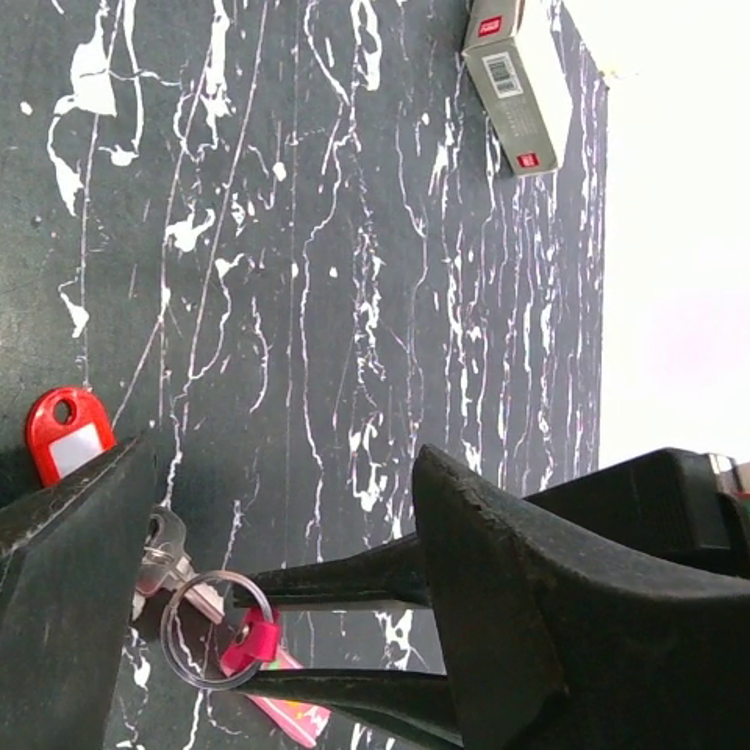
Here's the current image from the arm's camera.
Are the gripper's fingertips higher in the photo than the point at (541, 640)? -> yes
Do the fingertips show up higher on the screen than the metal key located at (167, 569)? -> yes
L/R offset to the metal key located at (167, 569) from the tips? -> left 3.4 centimetres
